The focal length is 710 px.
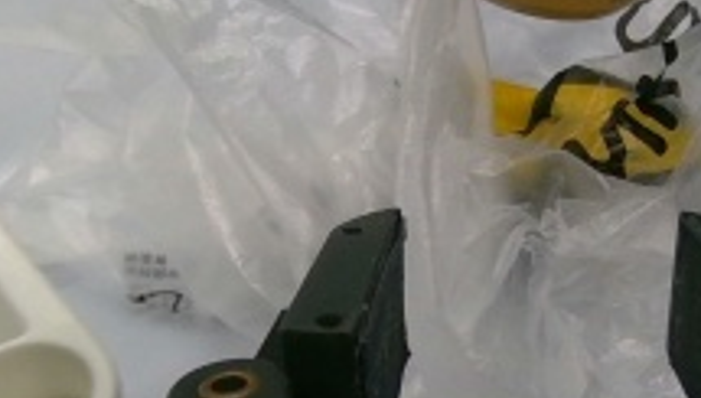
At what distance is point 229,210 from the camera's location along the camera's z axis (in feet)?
0.631

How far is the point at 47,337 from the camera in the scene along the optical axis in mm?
91

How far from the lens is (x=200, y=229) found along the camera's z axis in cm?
19.4

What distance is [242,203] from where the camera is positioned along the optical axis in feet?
0.629

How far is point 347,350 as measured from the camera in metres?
0.074

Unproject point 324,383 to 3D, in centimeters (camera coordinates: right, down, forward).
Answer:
(-0.3, 2.0, 7.5)

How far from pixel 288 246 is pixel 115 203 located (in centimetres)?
5.1

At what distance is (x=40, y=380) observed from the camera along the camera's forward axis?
0.292ft

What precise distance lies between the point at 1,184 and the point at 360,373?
6.86 inches

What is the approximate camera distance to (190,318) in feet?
0.626

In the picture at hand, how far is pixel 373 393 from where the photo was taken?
7.9 cm

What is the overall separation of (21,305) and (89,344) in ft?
0.036

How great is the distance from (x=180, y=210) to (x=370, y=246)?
11.3 centimetres

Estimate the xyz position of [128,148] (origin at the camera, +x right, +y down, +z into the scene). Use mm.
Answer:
(-59, -13, 205)

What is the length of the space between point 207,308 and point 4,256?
3.64 inches

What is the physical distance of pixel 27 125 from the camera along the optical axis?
0.230 meters

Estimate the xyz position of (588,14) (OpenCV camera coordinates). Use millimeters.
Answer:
(59, -46, 170)
